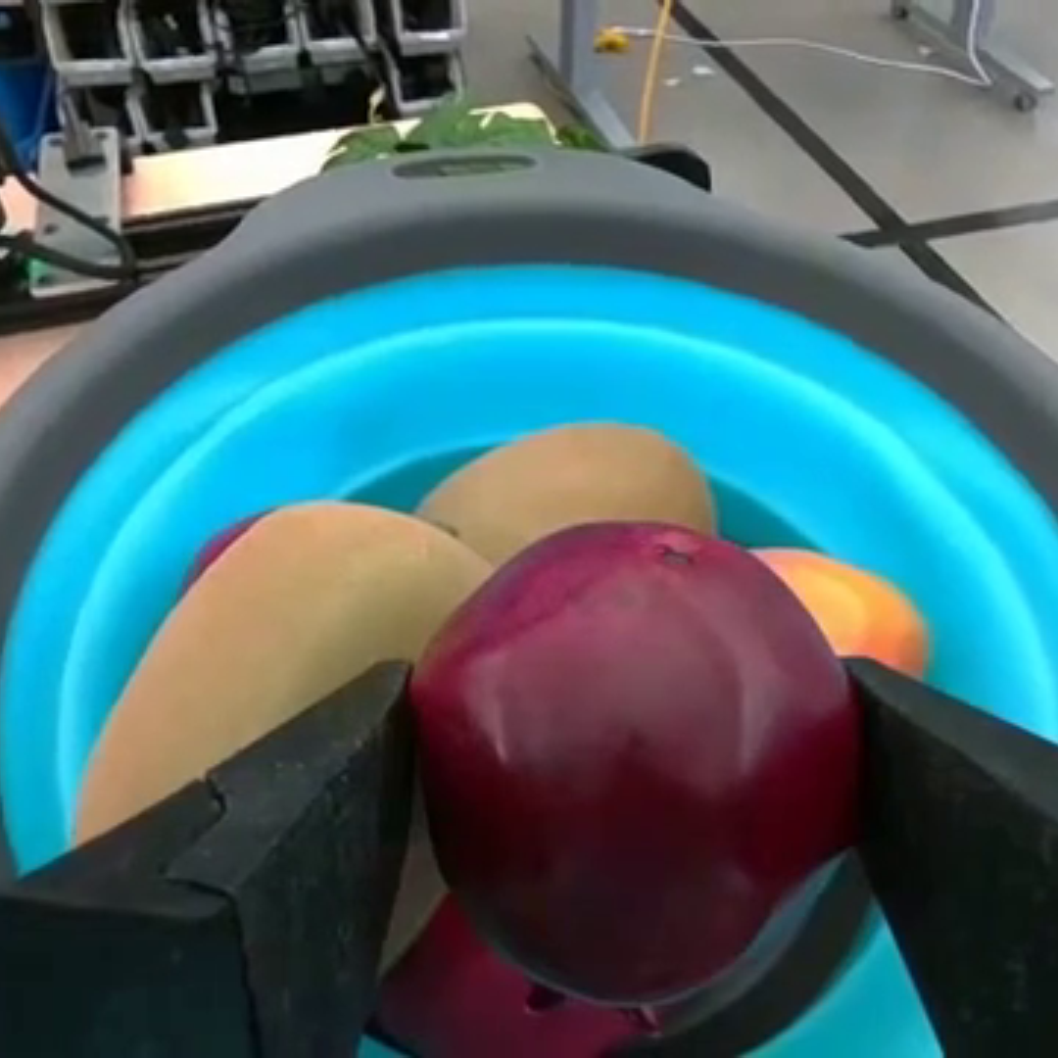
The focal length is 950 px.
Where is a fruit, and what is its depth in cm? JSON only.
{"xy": [636, 715], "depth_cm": 8.5}
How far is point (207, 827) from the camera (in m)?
0.066
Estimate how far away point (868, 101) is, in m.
2.516
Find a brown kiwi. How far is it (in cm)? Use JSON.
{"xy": [330, 592], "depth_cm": 11.6}
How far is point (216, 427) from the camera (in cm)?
19.6
